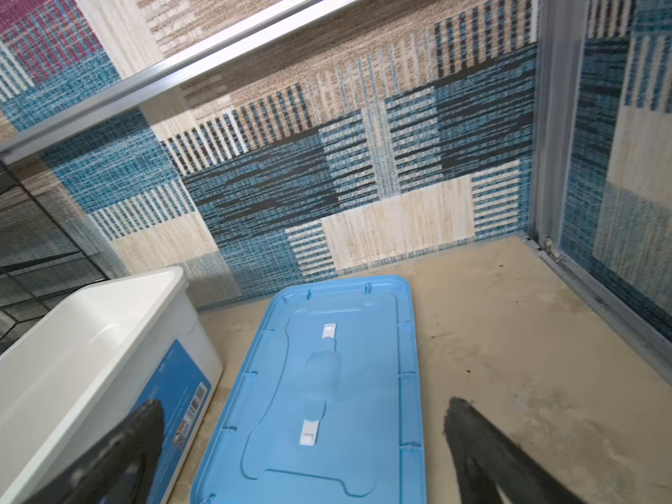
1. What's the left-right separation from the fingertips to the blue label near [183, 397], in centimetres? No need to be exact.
The left/right gap between the gripper fingers and the blue label near [183, 397] measures 15 centimetres left.
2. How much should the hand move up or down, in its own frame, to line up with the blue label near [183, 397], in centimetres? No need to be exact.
The TCP, moving up or down in the gripper's frame to center on the blue label near [183, 397], needs to go 23 centimetres down.
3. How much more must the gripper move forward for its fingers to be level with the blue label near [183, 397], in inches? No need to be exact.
The approach-axis offset between the TCP and the blue label near [183, 397] is 8 inches.
